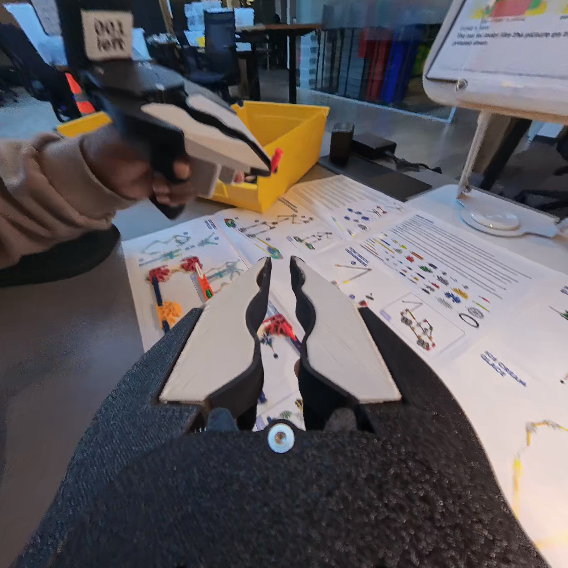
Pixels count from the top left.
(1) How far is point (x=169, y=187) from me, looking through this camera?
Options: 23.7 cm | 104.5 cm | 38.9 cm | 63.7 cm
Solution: 23.7 cm
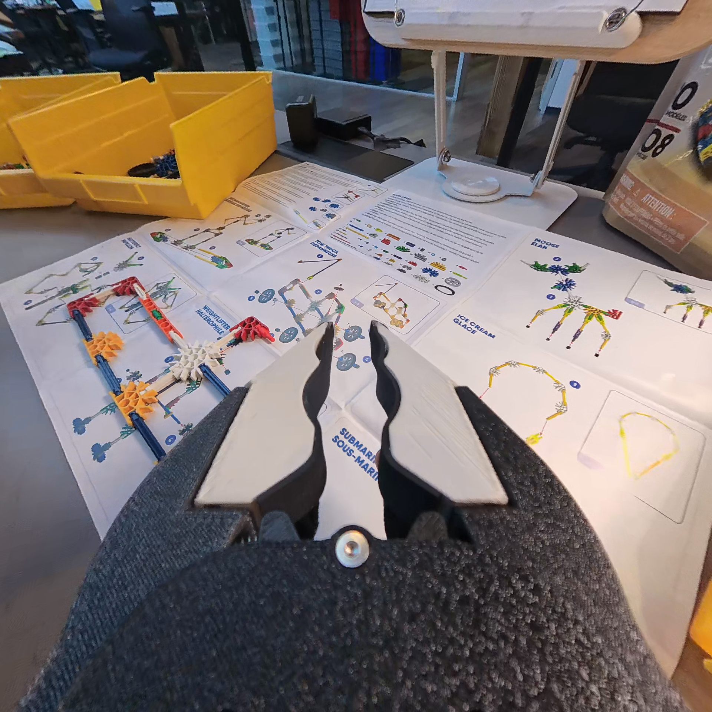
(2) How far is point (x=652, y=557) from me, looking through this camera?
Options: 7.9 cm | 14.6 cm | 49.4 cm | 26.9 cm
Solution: 14.6 cm
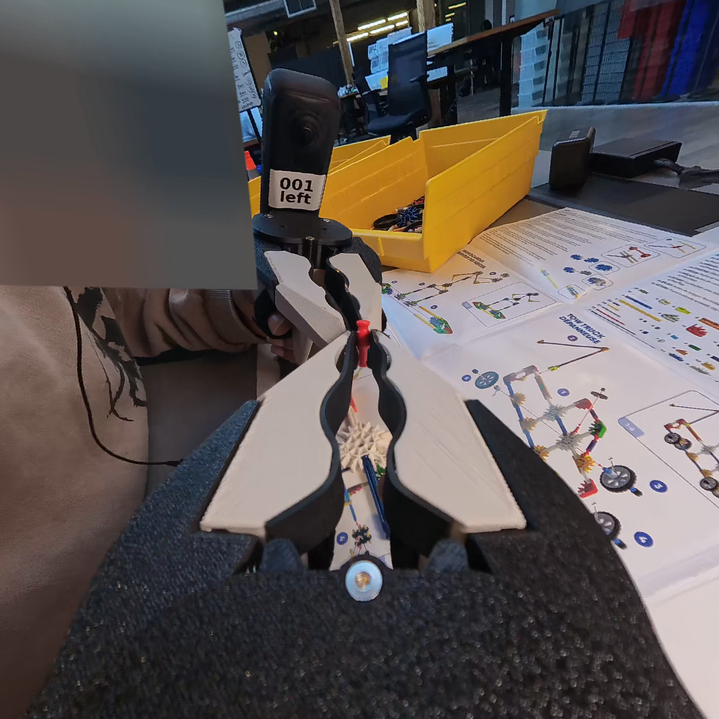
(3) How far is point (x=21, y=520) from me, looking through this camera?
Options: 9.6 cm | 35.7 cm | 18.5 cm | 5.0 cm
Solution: 18.5 cm
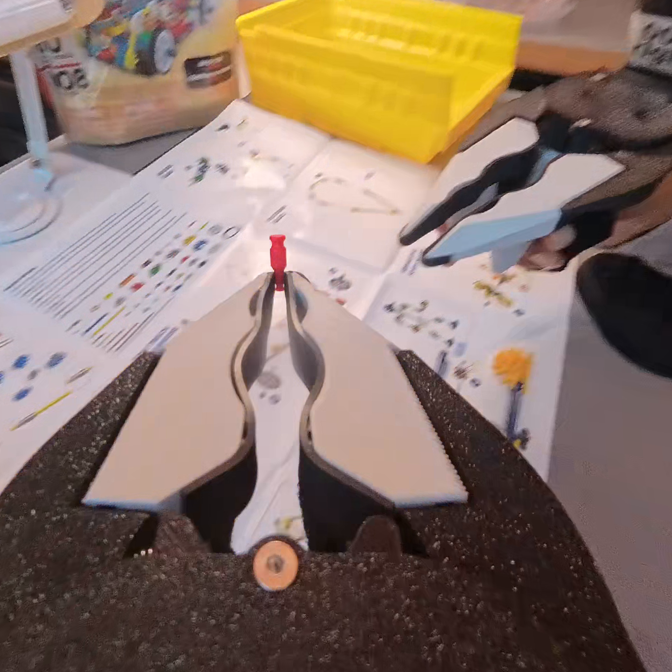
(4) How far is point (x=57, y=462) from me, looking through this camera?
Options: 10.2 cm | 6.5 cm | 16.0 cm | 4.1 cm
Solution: 6.5 cm
